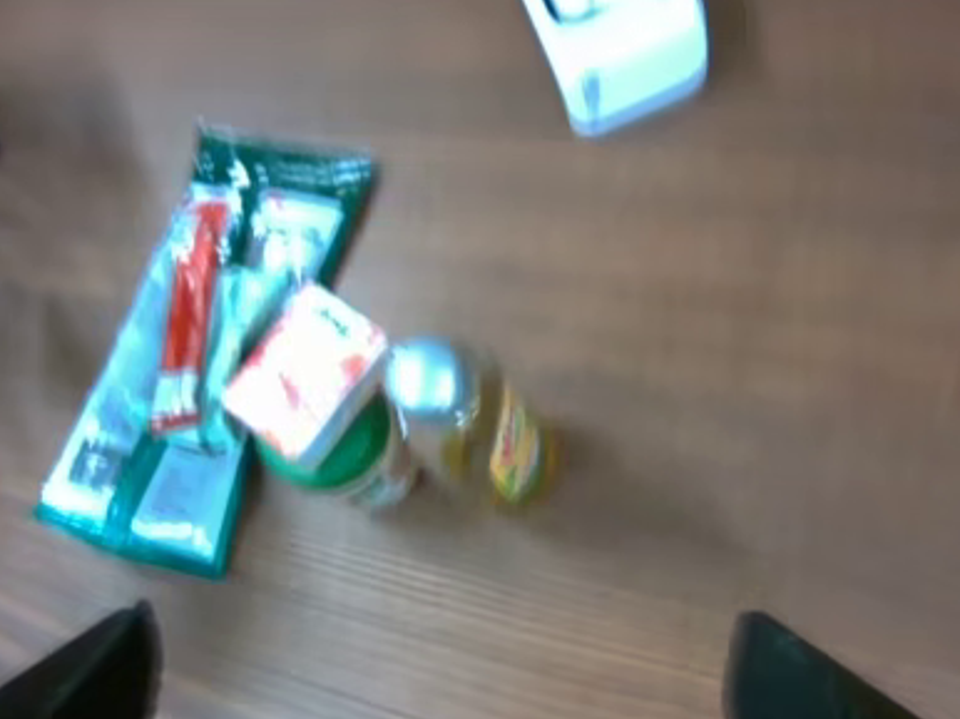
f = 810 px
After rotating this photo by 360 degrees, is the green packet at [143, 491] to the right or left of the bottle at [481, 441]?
Left.
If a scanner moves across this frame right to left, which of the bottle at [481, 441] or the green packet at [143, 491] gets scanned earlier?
The bottle.
